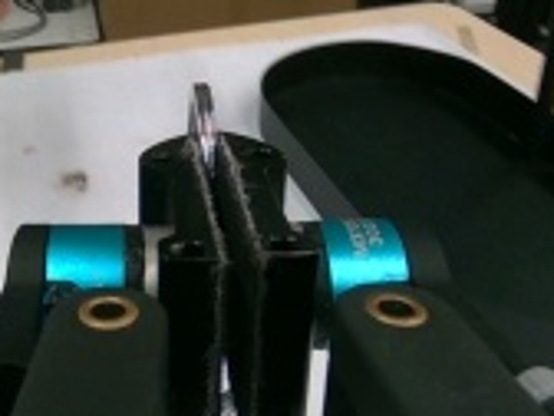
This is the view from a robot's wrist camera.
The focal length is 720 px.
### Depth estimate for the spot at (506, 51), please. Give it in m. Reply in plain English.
Looking through the camera, the spot at (506, 51) is about 0.658 m away.

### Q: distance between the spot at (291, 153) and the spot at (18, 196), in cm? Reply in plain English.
The spot at (18, 196) lies at a distance from the spot at (291, 153) of about 16.5 cm.

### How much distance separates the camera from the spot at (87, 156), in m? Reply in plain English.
From the viewpoint of this photo, the spot at (87, 156) is 0.454 m away.

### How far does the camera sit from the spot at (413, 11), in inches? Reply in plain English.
The camera sees the spot at (413, 11) at a depth of 28.7 in.

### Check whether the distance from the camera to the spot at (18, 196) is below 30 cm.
Nope.

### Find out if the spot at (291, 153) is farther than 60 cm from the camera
Nope.

